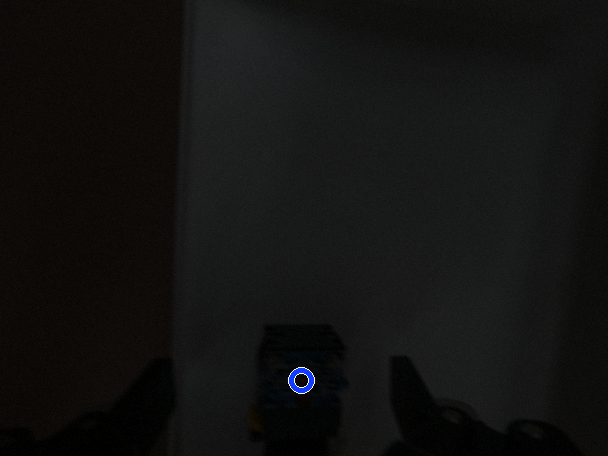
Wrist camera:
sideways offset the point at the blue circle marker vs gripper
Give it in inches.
Right 0.3 inches

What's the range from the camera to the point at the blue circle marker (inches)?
5.7 inches

